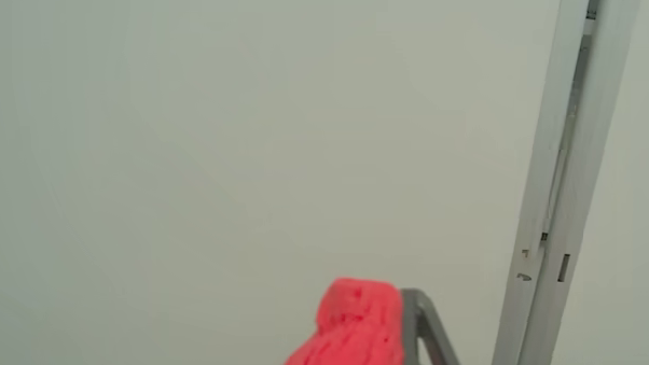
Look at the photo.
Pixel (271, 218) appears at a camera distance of 58.8 cm.
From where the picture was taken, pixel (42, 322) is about 59.9 cm away.
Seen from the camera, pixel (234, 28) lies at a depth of 55.5 cm.
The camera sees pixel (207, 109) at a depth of 56.9 cm.
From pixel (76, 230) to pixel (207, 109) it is 19.4 cm.
